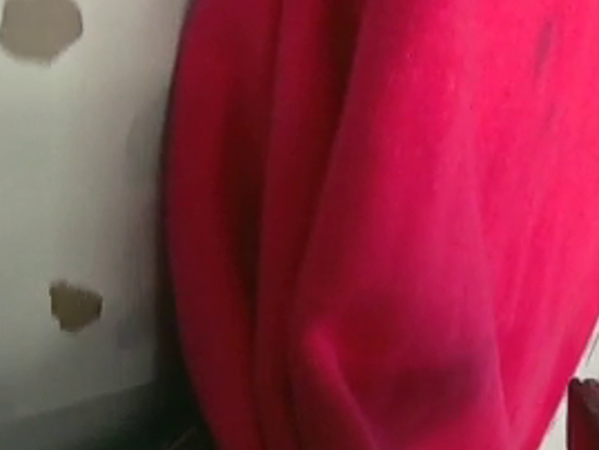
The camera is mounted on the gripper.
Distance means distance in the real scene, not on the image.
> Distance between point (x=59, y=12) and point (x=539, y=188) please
Roughly 13.2 cm.
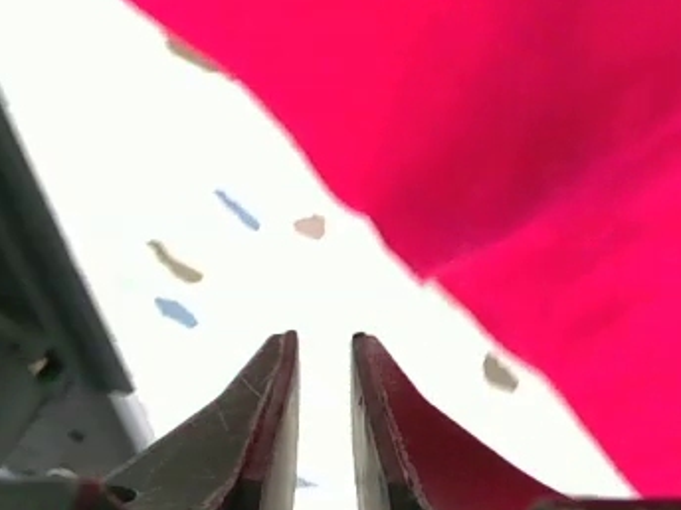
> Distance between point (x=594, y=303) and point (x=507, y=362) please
Roughly 3.6 cm.
